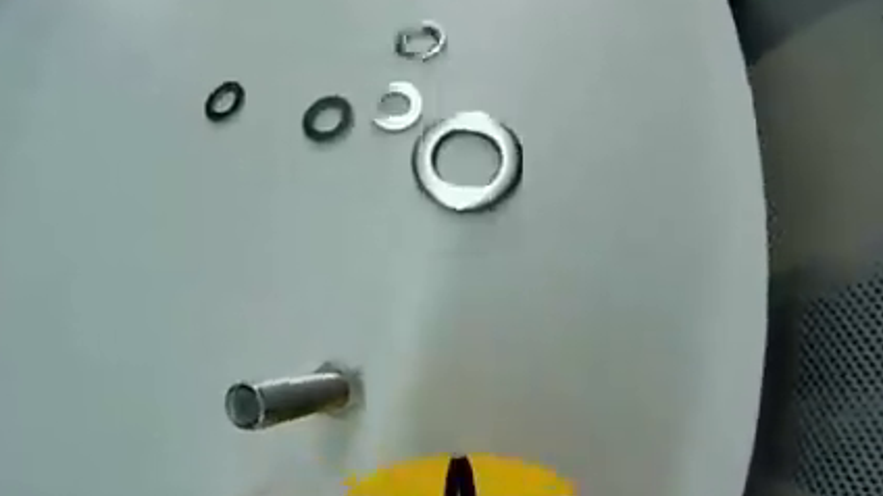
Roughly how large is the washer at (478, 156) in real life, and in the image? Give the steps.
True span: about 3.7 cm
Endpoints: (422, 185), (517, 138)
Apparent span = sqrt((517 - 422)^2 + (185 - 138)^2) = 106 px
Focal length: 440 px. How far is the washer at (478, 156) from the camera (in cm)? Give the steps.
Distance = focal length * true span / apparent span = 440 * 3.7 / 106 = 15.4 cm
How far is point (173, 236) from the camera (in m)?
0.145
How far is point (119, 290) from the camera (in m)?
0.141
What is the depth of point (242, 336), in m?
0.135
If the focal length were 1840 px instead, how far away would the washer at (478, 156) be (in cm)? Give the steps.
Distance = focal length * true span / apparent span = 1840 * 3.7 / 106 = 64.2 cm
